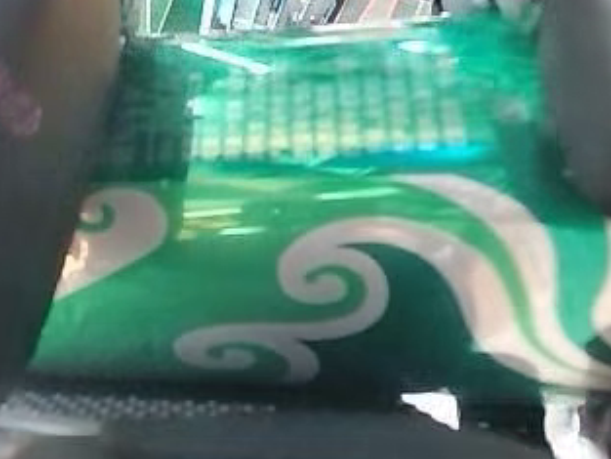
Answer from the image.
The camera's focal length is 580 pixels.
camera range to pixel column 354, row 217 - 7.6 centimeters
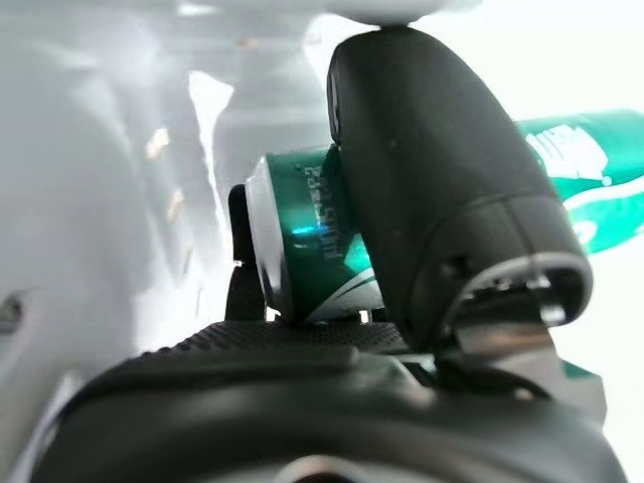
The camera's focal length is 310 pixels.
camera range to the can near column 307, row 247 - 7.8 centimeters
